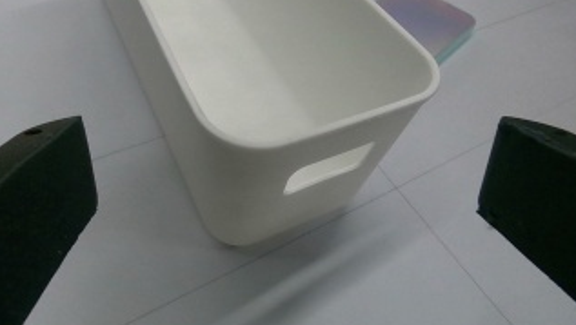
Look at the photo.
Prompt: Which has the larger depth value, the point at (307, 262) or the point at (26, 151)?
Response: point at (307, 262)

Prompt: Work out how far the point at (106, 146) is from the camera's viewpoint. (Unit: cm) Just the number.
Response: 21.9

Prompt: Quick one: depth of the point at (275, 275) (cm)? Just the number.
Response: 19.2

